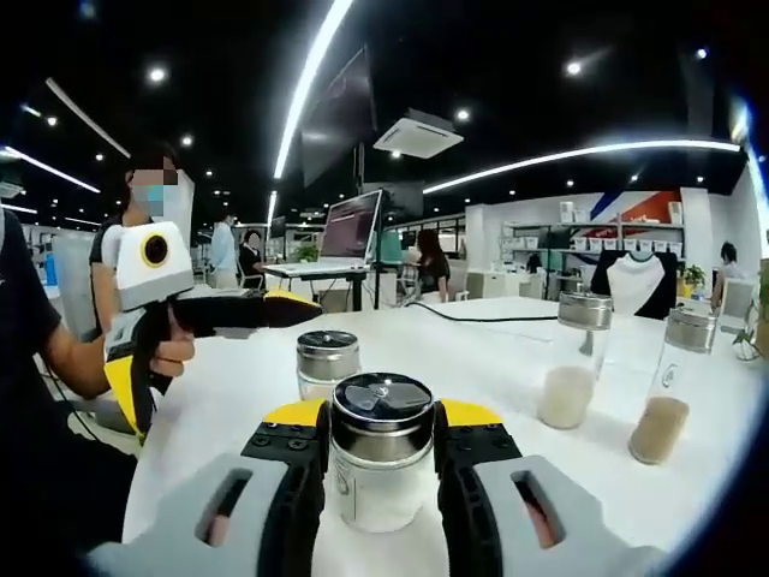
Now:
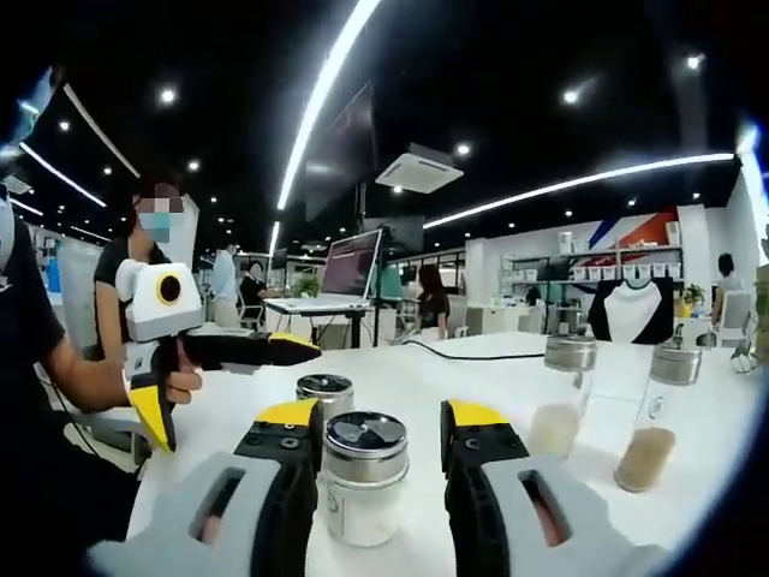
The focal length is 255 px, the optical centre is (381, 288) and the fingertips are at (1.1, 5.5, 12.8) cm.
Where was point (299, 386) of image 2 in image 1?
[300, 344]
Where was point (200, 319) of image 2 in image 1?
[189, 281]
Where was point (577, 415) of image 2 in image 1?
[591, 379]
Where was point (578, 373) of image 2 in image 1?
[587, 339]
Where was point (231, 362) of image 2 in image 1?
[225, 326]
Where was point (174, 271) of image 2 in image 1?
[160, 230]
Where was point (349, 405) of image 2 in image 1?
[355, 364]
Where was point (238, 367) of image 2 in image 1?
[233, 331]
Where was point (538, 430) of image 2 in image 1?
[551, 394]
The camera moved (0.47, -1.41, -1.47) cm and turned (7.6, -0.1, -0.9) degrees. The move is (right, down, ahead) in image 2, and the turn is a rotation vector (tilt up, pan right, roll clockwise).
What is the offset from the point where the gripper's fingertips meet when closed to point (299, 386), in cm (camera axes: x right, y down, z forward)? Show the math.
Match in image 1: (300, 344)
Lens distortion: small
Corrected for the turn = (300, 344) rotated by (-7.6, 0.1, 0.9) degrees = (296, 379)
Shift in y = 379 - 386 = -7 px, too small to triangulate
Depth by eye ≈ 16.9 cm
Right of the camera ≈ -6.0 cm
Down from the camera ≈ 7.2 cm
From the fingertips = (right, down, depth) - fingertips = (-6.0, 7.2, 16.9) - (1.1, 5.5, 12.8) = (-7.1, 1.7, 4.1) cm
Between the fingers? no
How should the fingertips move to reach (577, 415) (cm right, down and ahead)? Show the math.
Match in image 1: (591, 379)
Lens distortion: too large to triangulate
Depth by eye ≈ 15.4 cm
Right of the camera ≈ 17.4 cm
Down from the camera ≈ 11.3 cm
From the fingertips = (right, down, depth) - fingertips = (17.4, 11.3, 15.4) - (1.1, 5.5, 12.8) = (16.3, 5.8, 2.6) cm
Between the fingers? no
